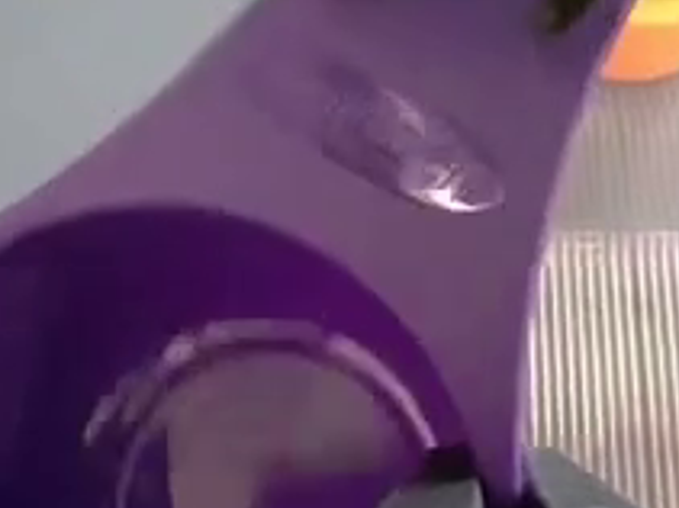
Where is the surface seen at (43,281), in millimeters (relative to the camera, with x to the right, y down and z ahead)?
(-30, 3, 111)

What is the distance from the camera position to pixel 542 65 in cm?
10.4

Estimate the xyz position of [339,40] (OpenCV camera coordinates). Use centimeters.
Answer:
(0.0, -2.1, 10.7)

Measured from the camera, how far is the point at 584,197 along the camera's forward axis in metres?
0.282

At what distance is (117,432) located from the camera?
125 millimetres

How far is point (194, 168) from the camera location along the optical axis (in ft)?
0.349

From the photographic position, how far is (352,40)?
10.7 centimetres

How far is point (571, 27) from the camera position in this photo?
0.104 meters

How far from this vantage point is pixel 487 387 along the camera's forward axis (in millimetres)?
95

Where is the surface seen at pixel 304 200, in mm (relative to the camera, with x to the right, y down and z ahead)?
(-3, -5, 106)

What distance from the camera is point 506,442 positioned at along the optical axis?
0.309ft

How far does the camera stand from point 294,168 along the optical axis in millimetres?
106

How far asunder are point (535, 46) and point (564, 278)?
178 millimetres

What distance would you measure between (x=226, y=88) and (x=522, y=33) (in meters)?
0.030
